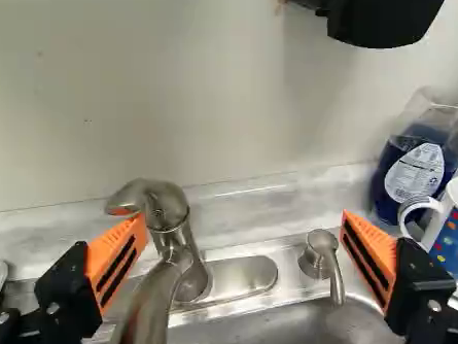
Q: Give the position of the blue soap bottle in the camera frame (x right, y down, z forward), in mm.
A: (239, -37, 303)
